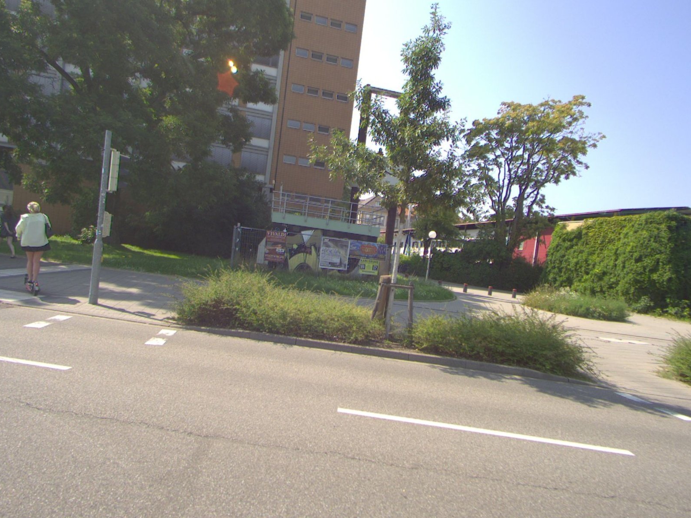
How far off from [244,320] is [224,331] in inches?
16.1

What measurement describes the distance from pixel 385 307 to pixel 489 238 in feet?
112

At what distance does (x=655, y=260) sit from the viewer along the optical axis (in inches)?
1000

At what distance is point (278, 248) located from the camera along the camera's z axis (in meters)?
17.2

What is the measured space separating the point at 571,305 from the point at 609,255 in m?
12.5

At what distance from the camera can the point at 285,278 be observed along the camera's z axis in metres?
15.9

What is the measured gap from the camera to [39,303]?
8.22 m

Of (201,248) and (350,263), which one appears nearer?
(350,263)

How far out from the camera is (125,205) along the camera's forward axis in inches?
1158

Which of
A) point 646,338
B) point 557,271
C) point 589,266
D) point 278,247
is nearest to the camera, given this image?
point 646,338

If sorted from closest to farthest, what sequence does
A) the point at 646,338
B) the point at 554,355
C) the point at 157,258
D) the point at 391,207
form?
the point at 554,355 → the point at 391,207 → the point at 646,338 → the point at 157,258

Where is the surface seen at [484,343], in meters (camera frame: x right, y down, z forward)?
(2.58, 1.51, 7.98)

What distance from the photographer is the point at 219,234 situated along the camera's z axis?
24104 mm

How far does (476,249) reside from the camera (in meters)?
40.3

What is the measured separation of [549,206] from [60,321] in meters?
43.5

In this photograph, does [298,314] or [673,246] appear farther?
[673,246]

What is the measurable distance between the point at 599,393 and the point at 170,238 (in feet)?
82.1

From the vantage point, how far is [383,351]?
24.6 feet

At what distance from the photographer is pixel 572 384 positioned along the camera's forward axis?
740cm

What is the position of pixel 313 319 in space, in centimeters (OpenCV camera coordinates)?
(-60, 107, 783)

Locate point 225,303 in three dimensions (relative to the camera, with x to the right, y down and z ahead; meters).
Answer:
(-2.26, 0.80, 7.89)

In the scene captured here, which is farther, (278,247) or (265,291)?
(278,247)

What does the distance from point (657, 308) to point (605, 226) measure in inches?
252
